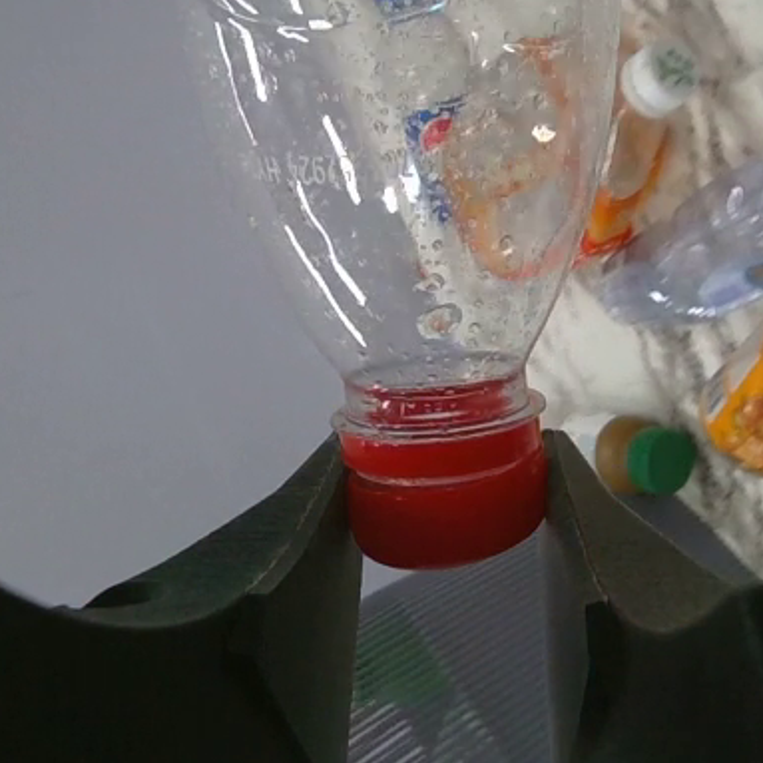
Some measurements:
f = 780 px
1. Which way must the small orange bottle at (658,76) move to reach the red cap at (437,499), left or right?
Left
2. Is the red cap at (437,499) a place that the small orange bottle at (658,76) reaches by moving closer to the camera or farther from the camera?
Closer
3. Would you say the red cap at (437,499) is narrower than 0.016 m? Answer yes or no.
No
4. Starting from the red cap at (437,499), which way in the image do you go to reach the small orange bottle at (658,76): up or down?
Up
